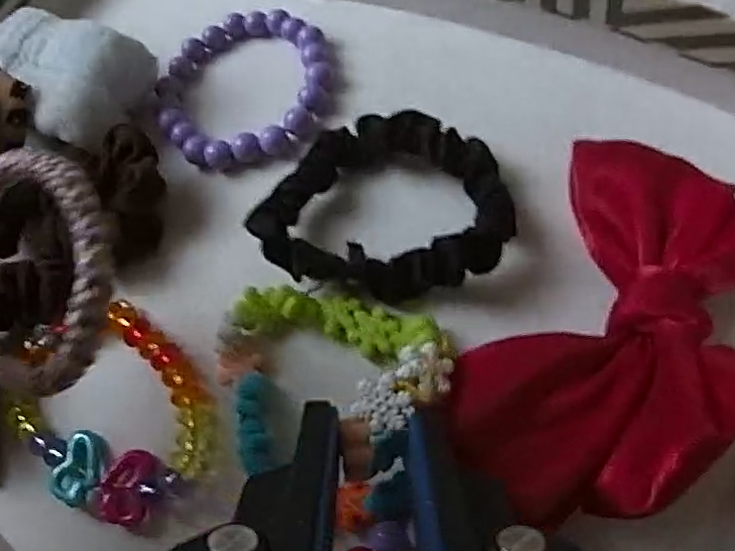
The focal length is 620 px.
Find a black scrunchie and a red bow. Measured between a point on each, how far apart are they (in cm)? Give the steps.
Black scrunchie: at (422, 136), depth ≈ 16.7 cm
Red bow: at (607, 423), depth ≈ 11.3 cm
Offset in the image plane ≈ 7.4 cm
Depth offset = 16.7 − 11.3 = 5.4 cm
Distance = √(offset in the image plane² + depth offset²) = √(7.4² + 5.4²) = 9.2 cm
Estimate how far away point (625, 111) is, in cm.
16.7
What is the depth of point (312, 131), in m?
0.191
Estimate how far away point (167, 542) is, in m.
0.149
